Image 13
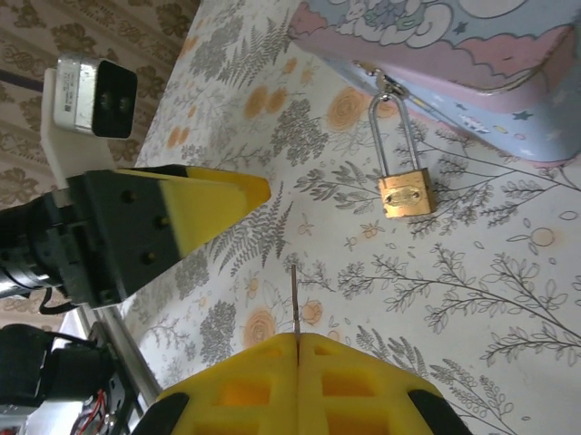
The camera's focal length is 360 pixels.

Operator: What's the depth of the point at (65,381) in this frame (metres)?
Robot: 0.416 m.
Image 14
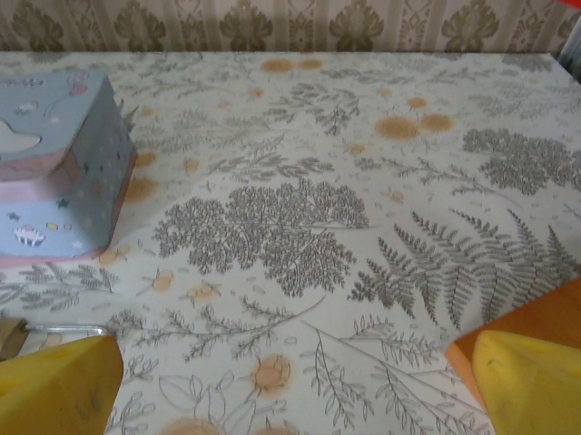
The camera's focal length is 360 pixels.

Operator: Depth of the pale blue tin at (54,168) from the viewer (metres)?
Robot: 0.192 m.
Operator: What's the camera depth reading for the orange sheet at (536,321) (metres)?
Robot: 0.187 m.
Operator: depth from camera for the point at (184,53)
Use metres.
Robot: 0.465 m.
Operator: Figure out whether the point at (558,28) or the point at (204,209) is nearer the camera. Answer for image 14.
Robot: The point at (204,209).
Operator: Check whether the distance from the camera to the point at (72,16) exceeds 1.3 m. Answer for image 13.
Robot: No.
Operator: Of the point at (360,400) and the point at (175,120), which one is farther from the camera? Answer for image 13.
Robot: The point at (175,120).
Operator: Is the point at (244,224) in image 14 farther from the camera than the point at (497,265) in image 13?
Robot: Yes.
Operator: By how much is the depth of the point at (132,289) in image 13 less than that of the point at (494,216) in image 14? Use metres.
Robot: 0.103 m.
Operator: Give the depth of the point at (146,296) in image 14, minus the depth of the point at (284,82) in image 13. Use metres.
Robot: -0.145 m.
